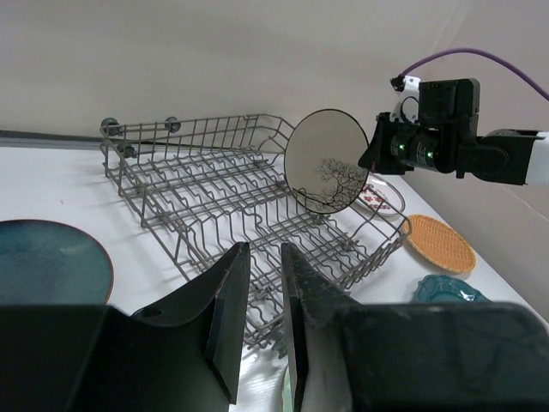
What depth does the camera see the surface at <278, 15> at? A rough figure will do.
27 in.
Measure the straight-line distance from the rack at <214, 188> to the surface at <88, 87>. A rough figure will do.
12 in.
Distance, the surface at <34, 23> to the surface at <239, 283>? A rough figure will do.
25 in.
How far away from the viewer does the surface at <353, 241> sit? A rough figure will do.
27 in.
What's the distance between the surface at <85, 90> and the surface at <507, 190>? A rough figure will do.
37 in.
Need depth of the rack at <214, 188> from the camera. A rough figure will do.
27 in.
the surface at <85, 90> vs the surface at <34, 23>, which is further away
The surface at <85, 90>.
